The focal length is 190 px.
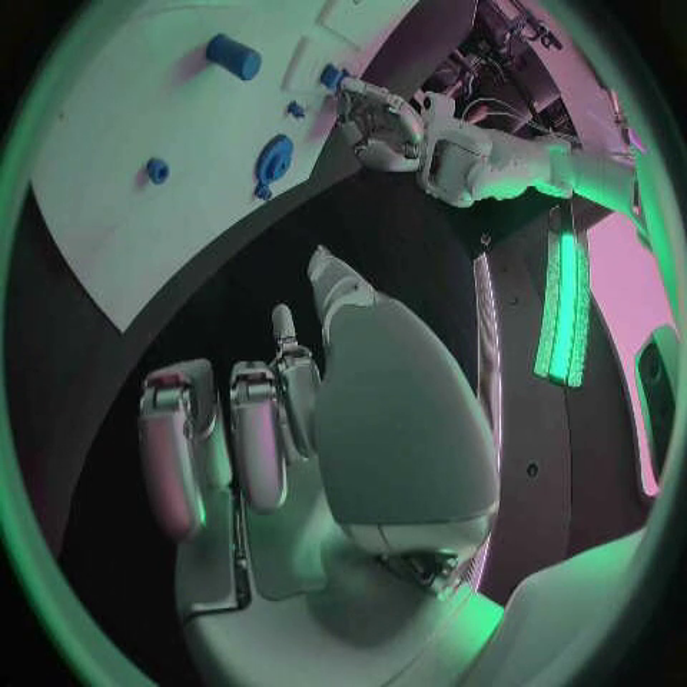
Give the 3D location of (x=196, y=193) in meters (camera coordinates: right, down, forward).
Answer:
(-0.143, -0.120, 0.140)

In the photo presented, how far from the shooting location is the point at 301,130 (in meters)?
0.211

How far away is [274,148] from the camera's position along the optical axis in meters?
0.186

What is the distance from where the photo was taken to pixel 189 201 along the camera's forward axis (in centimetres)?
13.7

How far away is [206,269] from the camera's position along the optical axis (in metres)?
0.274

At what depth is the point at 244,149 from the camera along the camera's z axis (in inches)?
6.11

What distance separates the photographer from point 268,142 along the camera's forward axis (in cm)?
17.8

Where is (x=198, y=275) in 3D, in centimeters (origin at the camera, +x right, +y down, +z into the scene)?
(-23.2, -8.8, 26.0)

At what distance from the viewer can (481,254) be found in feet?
8.268

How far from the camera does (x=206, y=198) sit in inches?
6.22

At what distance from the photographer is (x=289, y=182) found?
313 mm

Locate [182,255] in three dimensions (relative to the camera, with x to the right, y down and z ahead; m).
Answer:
(-0.189, -0.084, 0.178)
